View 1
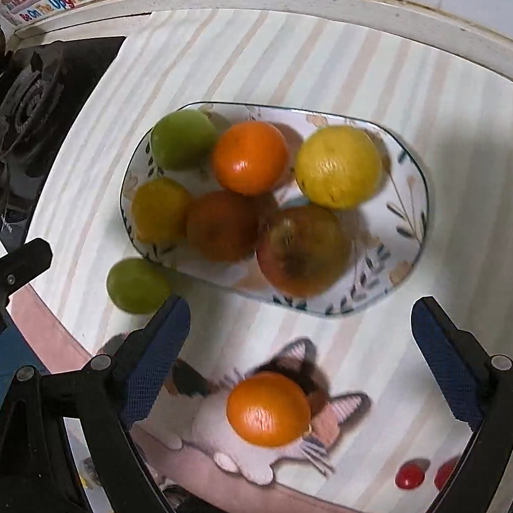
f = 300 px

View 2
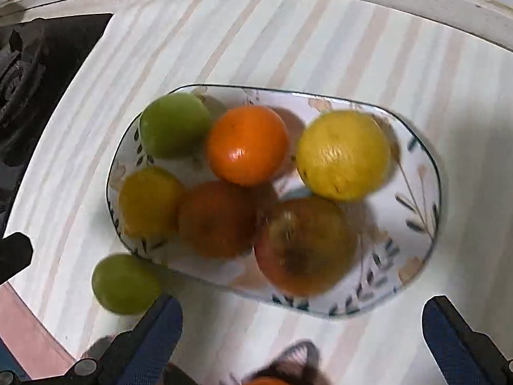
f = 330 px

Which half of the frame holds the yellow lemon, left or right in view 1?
right
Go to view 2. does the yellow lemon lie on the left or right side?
right
